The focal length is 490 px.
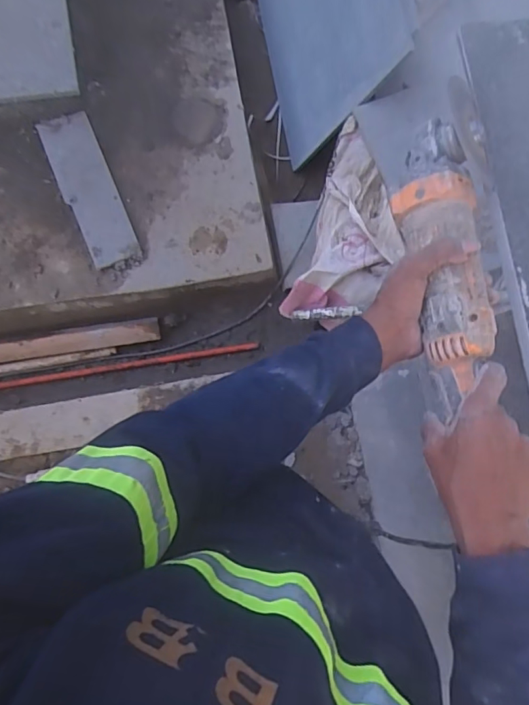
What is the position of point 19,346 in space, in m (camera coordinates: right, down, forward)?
(-0.759, -0.017, 1.516)

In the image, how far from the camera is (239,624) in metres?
0.24

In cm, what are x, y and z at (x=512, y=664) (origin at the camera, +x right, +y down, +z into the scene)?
(17.1, 21.6, 33.8)

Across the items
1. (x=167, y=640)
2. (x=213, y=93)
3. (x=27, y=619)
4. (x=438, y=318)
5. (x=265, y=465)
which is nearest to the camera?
(x=27, y=619)

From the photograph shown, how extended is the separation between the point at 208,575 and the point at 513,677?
23.1 centimetres

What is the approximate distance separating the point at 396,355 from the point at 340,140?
1150 millimetres

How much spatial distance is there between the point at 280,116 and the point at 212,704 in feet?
5.83

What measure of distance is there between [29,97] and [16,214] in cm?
31.9

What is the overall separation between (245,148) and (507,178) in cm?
119.2

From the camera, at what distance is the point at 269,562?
33.5 centimetres

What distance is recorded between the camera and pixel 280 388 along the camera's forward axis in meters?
0.41

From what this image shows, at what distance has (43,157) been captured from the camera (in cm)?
141.6

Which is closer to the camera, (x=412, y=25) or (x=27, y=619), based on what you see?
(x=27, y=619)

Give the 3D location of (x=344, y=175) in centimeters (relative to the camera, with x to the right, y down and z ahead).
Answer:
(22.0, -49.0, 135.7)

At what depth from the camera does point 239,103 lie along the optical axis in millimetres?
1511

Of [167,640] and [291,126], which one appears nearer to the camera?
[167,640]

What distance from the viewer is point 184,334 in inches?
64.61

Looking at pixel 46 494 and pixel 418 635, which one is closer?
pixel 46 494

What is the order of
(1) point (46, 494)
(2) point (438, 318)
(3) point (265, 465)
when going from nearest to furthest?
(1) point (46, 494), (3) point (265, 465), (2) point (438, 318)

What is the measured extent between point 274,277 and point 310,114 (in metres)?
0.54

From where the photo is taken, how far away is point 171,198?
1481 mm

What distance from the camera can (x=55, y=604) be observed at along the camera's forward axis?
0.20m

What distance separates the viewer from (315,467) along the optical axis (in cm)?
140.5
